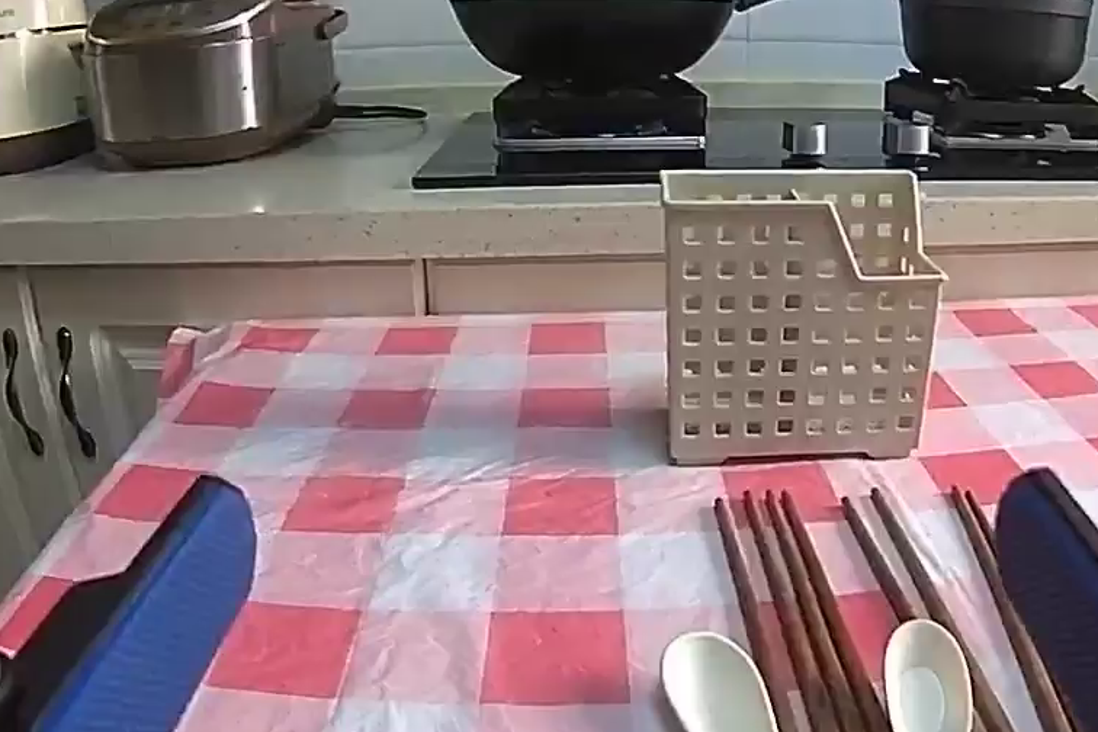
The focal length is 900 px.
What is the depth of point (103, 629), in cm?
7.2
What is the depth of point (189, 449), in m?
0.48
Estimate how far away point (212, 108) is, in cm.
85.1
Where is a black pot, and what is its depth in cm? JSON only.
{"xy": [1005, 26], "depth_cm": 87.4}
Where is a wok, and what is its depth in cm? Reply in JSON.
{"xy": [602, 39], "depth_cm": 85.1}
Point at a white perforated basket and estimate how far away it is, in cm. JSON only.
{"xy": [803, 282], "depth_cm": 44.7}
